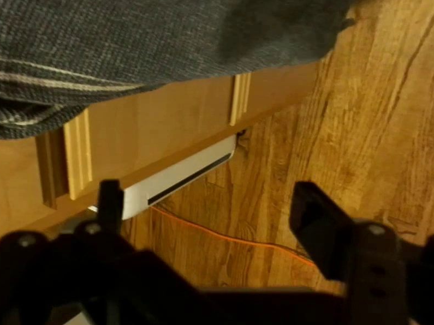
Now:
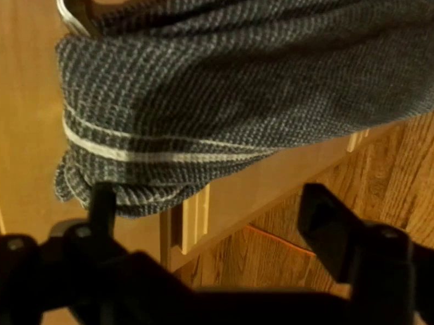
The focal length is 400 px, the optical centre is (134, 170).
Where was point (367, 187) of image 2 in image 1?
[272, 173]
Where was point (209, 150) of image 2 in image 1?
[54, 77]
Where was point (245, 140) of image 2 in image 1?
[85, 71]
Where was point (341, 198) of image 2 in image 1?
[251, 185]
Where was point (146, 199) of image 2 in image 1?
[6, 118]
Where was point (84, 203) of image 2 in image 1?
out of view
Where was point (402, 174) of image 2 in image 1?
[298, 159]
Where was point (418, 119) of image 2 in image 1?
[306, 109]
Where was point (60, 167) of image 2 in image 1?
out of view
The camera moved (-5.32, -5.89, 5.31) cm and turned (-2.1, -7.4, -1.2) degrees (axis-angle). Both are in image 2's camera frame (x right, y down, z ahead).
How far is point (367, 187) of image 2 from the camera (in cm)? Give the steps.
Same point in image 1: (272, 173)
Lens distortion: small
Without the rotation = (272, 173) rotated by (2.1, 7.4, 1.2) degrees = (333, 162)
Parallax in x = 333 - 367 = -34 px
Pixels from centre = 333 - 134 = 199 px
Depth = (focal length × move right - pixels from centre × move ahead) / parallax = (400 × (-5.32) - 199 × 5.31) / (-34) = (-2128 - 1056.69) / (-34) = -3184.69 / (-34) = 93.7 cm
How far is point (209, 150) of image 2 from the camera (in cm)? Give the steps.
Same point in image 1: (54, 77)
Lens distortion: small
Without the rotation = (54, 77) rotated by (2.1, 7.4, 1.2) degrees = (108, 62)
Parallax in x = 108 - 209 = -101 px
Pixels from centre = 108 - 134 = -26 px
Depth = (focal length × move right - pixels from centre × move ahead) / parallax = (400 × (-5.32) - (-26) × 5.31) / (-101) = (-2128 - (-138.06)) / (-101) = -1989.94 / (-101) = 19.7 cm
